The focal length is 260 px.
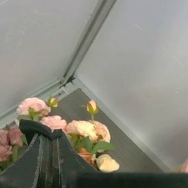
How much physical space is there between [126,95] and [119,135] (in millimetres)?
108

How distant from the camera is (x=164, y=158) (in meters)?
0.72

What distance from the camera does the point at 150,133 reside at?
2.363 ft

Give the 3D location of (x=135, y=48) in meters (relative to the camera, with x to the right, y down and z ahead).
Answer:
(0.097, -0.108, 0.647)

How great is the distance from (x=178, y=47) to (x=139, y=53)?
9.3 cm

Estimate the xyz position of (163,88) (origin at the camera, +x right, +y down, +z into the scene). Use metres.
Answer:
(0.162, -0.011, 0.646)

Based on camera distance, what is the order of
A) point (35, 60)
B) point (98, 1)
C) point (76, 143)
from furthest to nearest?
point (98, 1), point (35, 60), point (76, 143)

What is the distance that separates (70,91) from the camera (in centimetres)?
75.2

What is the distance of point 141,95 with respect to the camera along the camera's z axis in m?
0.69

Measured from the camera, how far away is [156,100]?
2.204 feet

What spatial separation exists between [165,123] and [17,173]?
635 mm

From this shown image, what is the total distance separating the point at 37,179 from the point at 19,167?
0.56 inches

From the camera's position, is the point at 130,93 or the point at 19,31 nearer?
the point at 19,31

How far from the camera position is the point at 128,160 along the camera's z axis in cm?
67.2

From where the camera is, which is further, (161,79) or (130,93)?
(130,93)

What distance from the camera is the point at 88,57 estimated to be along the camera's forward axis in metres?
0.74

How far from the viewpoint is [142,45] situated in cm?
63.4

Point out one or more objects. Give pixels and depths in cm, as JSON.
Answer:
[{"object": "flowers", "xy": [32, 105], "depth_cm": 57.6}]
